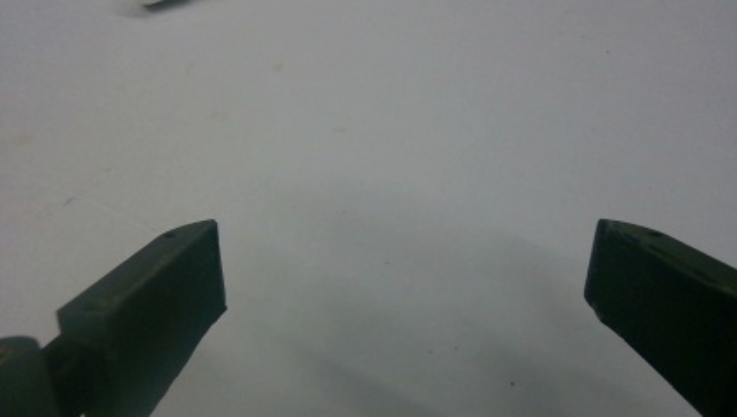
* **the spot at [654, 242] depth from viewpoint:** 0.074 m
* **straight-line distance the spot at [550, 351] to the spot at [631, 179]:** 0.083 m
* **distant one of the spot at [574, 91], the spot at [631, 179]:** the spot at [574, 91]
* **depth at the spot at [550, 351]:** 0.116 m
